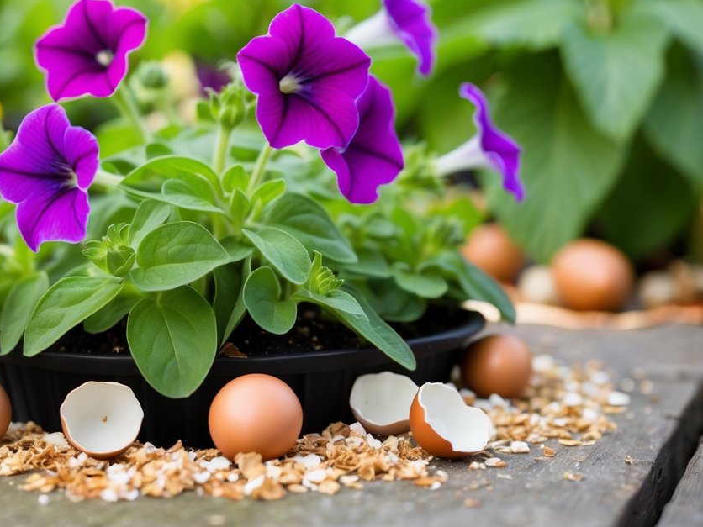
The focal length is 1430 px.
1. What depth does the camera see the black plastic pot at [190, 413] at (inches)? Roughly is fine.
Around 30 inches.
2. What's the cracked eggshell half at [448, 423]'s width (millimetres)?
My estimate is 44 millimetres.
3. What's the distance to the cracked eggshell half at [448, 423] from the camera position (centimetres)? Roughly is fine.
Approximately 75 centimetres.
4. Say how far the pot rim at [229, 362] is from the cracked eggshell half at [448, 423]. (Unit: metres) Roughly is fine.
roughly 0.12 metres
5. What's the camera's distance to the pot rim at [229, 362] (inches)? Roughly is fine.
Depth: 29 inches.
